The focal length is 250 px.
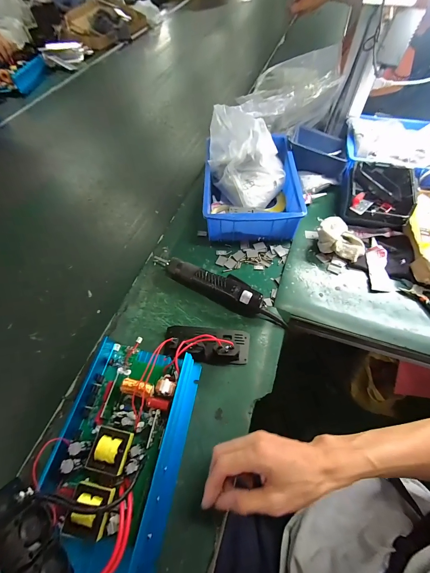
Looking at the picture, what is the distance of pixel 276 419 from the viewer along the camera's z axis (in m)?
1.002

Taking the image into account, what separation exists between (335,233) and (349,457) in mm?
379

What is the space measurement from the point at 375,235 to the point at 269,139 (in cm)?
30.2

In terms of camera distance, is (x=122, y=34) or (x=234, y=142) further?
(x=122, y=34)

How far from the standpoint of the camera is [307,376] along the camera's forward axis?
3.464 ft

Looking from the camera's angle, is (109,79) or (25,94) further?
(109,79)

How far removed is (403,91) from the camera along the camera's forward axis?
33.96 inches

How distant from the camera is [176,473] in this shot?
33.6 cm

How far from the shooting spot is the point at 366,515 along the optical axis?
33.3cm

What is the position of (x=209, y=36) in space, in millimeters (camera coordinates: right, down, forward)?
(-37, -1810, 1813)

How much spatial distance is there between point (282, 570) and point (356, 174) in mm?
679

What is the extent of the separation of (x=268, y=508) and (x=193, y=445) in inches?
5.39

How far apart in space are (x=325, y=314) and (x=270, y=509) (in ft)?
1.008

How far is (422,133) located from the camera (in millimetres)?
557

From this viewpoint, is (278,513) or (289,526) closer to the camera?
(278,513)

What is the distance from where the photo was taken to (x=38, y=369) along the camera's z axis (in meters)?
0.767

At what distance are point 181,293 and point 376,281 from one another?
0.376 meters

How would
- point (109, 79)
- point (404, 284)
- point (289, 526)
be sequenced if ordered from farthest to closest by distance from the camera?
1. point (109, 79)
2. point (404, 284)
3. point (289, 526)

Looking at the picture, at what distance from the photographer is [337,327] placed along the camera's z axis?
45.1 centimetres

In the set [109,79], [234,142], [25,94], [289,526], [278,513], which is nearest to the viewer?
[278,513]

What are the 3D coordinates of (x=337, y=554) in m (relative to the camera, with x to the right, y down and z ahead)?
(0.154, 0.338, 0.315)

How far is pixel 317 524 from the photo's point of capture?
351mm

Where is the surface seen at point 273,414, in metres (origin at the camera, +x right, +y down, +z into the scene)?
(0.237, 0.515, 1.011)
